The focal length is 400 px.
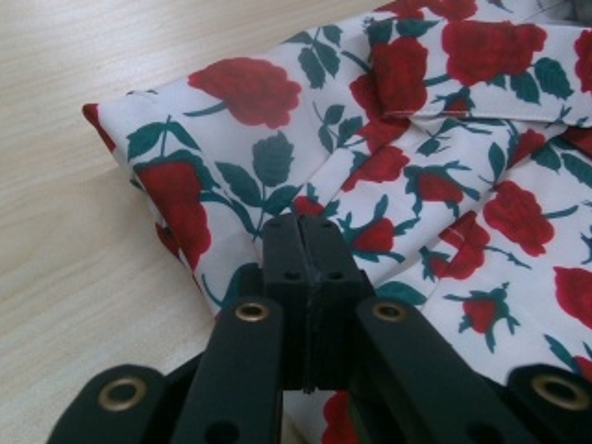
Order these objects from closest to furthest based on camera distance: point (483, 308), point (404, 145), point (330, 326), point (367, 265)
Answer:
point (330, 326), point (367, 265), point (483, 308), point (404, 145)

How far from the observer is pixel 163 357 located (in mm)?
110

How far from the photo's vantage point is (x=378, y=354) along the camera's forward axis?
6.4 cm

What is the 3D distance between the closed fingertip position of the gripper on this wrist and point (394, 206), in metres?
0.04

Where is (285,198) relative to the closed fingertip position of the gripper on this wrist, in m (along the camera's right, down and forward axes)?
(-0.003, -0.015, 0.023)

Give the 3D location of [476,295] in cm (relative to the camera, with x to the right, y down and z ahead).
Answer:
(5.7, 2.3, 13.4)

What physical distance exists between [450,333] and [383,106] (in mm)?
95

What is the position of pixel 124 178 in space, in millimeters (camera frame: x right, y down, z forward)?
(-63, -16, 143)

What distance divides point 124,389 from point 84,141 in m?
0.12

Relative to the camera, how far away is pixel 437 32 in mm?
161

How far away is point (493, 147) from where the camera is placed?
6.18 inches

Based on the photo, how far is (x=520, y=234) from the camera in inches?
5.96

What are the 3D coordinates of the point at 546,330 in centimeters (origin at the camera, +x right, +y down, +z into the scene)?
(7.7, 3.3, 13.0)

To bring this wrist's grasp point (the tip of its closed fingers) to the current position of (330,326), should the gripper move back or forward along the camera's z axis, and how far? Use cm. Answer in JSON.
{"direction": "back", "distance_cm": 3.5}

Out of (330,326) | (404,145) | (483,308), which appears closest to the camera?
(330,326)

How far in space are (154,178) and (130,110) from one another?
2.4cm

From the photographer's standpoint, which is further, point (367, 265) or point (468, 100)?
point (468, 100)

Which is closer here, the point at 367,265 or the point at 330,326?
the point at 330,326

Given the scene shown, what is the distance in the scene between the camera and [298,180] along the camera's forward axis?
143 millimetres

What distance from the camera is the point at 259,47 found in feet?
0.66

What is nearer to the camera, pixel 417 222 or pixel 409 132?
pixel 417 222

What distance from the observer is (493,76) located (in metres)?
0.16

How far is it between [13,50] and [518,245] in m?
0.23

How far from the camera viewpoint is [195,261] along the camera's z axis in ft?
0.31

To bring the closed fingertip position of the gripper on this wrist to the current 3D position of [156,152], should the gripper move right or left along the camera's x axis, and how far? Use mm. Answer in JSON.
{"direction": "left", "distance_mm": 40}

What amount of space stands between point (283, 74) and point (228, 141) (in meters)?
0.04

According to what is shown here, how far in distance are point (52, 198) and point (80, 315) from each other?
1.84 inches
